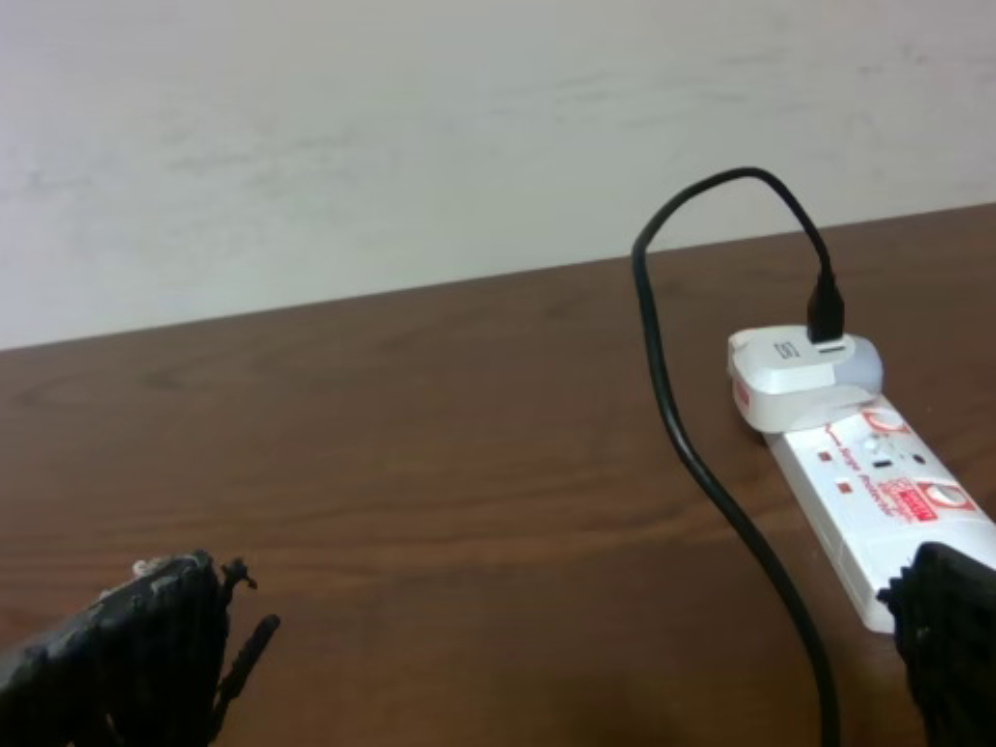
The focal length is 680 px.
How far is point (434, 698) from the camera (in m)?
0.275
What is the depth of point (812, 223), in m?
0.613
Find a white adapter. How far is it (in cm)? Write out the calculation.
Location: (801, 382)
Opposite edges: (733, 386), (879, 362)
Apparent span = sqrt((879 - 733)^2 + (386 - 362)^2) = 148 px
Actual span ≈ 7.1 cm
Depth = focal length * actual span / apparent span = 680 * 7.1 / 148 = 32.6 cm
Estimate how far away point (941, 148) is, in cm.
58.4
